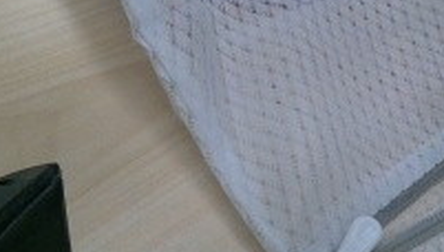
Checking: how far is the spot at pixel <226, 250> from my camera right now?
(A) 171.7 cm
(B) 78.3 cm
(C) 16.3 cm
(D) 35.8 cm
C
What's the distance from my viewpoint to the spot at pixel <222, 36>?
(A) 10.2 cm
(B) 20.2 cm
B
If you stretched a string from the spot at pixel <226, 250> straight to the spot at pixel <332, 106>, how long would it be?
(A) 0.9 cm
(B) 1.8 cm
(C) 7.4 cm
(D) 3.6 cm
C
